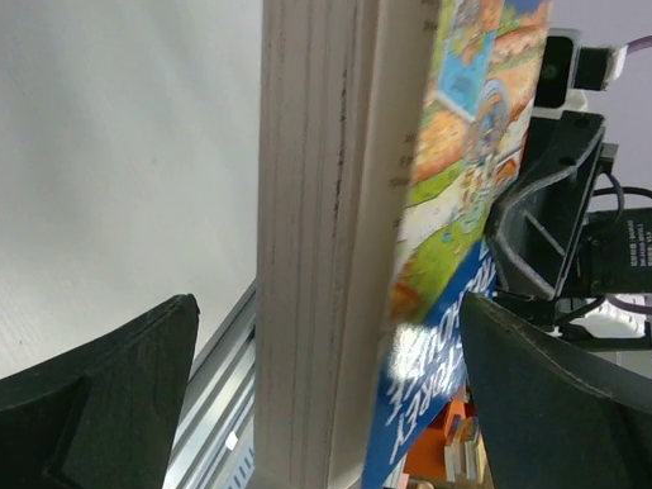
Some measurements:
which of point (432,25) and point (604,71) does the camera see from farther away
Reply in plain English.

That's point (604,71).

What's the straight distance from point (539,283) over to point (110,463)? A rough figure will do. Reply in plain English.

About 19 cm.

farther from camera: point (25,42) or point (198,425)? Reply in plain English.

I think point (198,425).

Roughly how much farther back than point (110,463) is point (539,283)? A rough figure will do. Reply in plain English.

Something like 14 cm.

Is the separation between point (471,326) and the camera under 7 cm?

No

Quick check: how far is point (25,42) from point (432,25)? A rough figure will do. Reply in plain English.

Looks like 31 cm.

